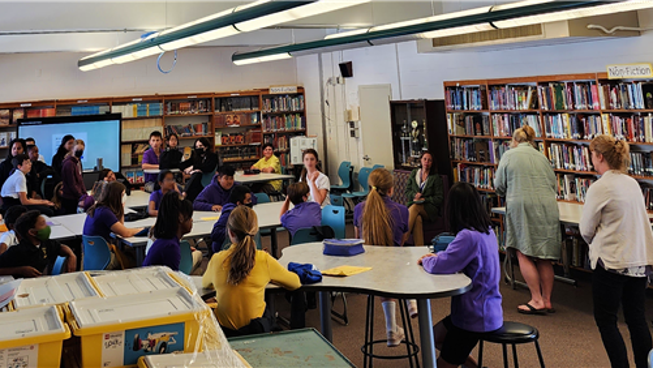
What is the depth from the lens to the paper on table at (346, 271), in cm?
332.0
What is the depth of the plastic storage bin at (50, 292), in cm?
180.7
